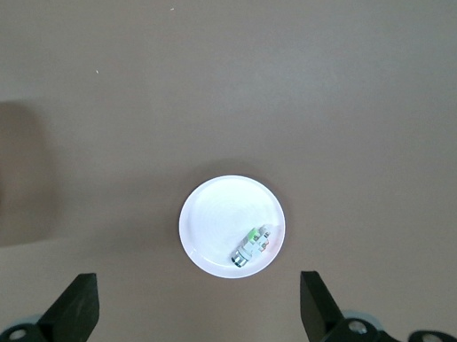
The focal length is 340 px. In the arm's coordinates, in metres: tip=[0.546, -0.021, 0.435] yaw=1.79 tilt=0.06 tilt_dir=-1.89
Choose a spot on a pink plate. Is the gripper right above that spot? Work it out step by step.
Pink plate: pixel (221, 218)
Where the gripper would land: (226, 166)
Gap right in the picture ≈ -0.010 m
Gap up in the picture ≈ -0.091 m
Picture right, in the arm's axes = (cos(yaw), sin(yaw)) = (cos(1.79), sin(1.79)) = (-0.217, 0.976)
Picture up, in the arm's axes = (-sin(yaw), cos(yaw)) = (-0.976, -0.217)
Move = gap right × picture right + gap up × picture up = -0.010 × (-0.217, 0.976) + (-0.091) × (-0.976, -0.217) = (0.091, 0.010) m
Goal = tip + move = (0.546, -0.021) + (0.091, 0.010) = (0.637, -0.011) m
Distance to move = √(0.091² + 0.010²) = 0.092 m
Lined up (within 0.02 m)? 0.092 ≥ 0.02, so no
